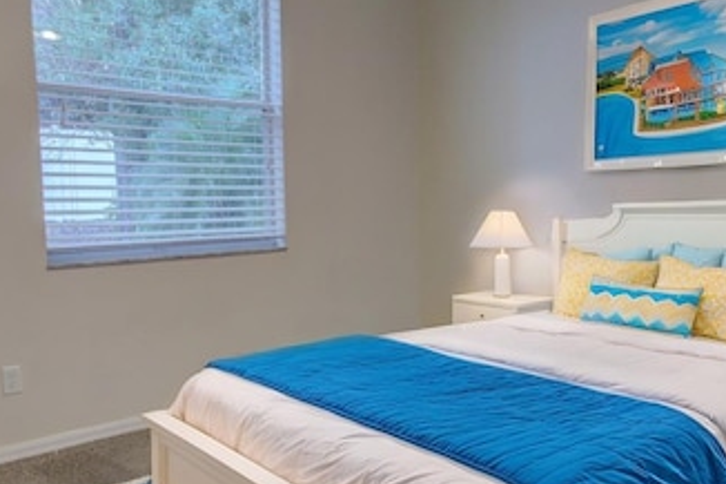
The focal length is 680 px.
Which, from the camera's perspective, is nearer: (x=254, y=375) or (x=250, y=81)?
(x=254, y=375)

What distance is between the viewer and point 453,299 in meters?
4.08

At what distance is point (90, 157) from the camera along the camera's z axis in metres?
3.13

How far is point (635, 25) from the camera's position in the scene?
11.4 feet

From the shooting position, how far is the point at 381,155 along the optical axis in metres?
4.34

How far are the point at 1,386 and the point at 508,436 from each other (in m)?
2.34

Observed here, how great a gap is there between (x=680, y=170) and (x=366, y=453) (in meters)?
2.45

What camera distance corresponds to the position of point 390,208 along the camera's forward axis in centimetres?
442

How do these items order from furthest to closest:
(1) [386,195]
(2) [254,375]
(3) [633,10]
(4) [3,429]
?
(1) [386,195] → (3) [633,10] → (4) [3,429] → (2) [254,375]

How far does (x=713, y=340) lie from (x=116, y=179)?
2.68 metres

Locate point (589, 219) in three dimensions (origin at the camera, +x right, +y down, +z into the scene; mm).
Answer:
(1178, -110, 3636)

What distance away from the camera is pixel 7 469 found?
2803 mm

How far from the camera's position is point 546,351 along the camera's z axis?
249 centimetres

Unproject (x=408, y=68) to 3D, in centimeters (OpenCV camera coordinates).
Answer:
(29, -112, 448)

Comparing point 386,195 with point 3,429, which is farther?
point 386,195

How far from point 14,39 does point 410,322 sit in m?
2.89

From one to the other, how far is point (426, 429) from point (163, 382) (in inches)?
83.5

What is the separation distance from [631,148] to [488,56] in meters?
1.08

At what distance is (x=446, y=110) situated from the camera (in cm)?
439

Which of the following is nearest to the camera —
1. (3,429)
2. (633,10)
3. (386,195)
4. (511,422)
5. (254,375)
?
(511,422)

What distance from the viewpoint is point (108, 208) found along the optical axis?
319 centimetres

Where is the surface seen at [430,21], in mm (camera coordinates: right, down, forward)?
(430, -1419, 4483)

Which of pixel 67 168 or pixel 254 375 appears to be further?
pixel 67 168
